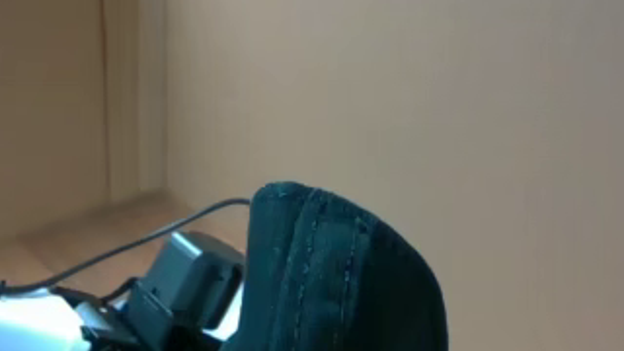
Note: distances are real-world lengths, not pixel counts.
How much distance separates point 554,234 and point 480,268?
101 mm

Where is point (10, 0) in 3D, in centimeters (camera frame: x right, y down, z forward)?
(-41.9, -24.3, 84.0)

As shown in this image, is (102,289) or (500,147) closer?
(500,147)

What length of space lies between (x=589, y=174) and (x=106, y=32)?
716mm

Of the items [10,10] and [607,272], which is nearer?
[607,272]

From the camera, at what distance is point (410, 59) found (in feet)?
2.230

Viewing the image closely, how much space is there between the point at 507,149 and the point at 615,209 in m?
0.108

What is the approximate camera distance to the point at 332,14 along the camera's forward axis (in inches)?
29.00

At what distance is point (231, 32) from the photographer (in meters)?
0.879

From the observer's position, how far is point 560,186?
1.989 ft

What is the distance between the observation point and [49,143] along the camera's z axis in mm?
968

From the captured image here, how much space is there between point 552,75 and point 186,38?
57.5 centimetres

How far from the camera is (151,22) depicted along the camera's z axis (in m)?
0.990

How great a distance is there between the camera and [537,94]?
59.3 cm

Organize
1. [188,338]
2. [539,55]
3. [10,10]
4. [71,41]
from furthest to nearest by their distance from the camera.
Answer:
[71,41], [10,10], [539,55], [188,338]

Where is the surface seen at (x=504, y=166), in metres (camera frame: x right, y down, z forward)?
(0.188, -0.009, 0.642)

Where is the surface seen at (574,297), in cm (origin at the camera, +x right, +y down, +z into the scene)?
(25.2, 11.7, 63.5)

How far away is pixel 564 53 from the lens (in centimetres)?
56.4

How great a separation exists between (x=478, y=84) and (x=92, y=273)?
2.038ft

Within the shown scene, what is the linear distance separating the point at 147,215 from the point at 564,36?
2.472 ft

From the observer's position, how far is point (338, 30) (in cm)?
73.8

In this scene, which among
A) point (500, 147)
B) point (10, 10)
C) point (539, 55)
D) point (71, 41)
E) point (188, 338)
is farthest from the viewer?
point (71, 41)

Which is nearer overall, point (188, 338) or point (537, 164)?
point (188, 338)
